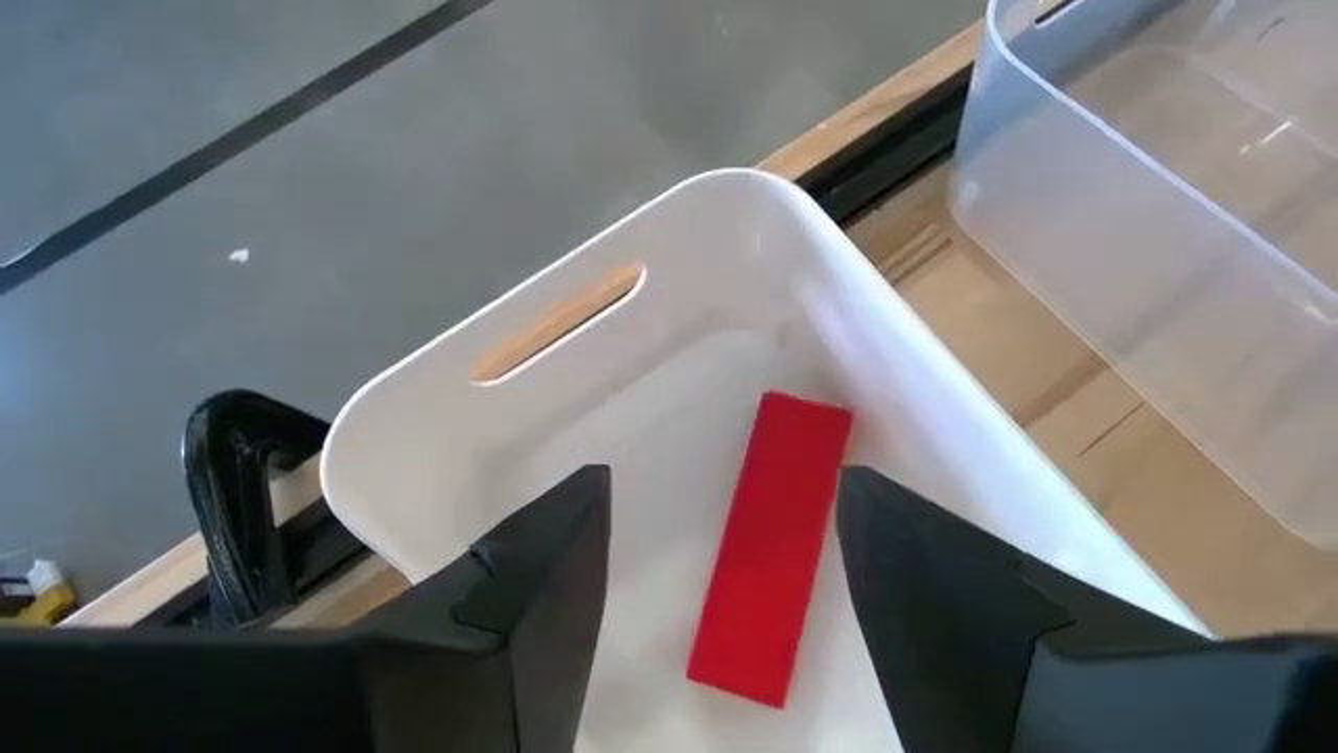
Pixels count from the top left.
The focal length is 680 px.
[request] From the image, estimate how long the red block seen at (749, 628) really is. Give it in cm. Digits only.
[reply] 9.0
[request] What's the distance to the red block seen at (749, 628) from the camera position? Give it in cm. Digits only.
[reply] 20.0
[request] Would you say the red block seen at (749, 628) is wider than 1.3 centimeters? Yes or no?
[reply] yes
